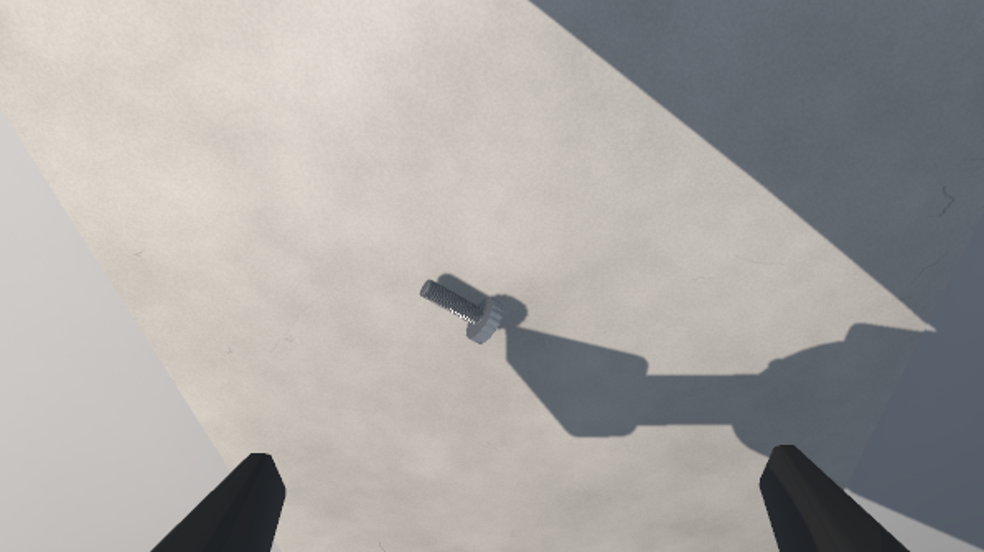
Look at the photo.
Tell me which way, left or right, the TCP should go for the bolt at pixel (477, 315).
I'd say left.

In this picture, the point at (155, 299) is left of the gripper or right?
Should be left.

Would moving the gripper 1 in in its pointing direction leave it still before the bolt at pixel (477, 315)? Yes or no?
yes

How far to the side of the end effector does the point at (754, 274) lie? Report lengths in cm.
Just about 7.2 cm to the right.

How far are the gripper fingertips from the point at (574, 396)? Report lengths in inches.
Approximately 3.6 in.

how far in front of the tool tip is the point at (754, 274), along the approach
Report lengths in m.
About 0.066 m, forward only.

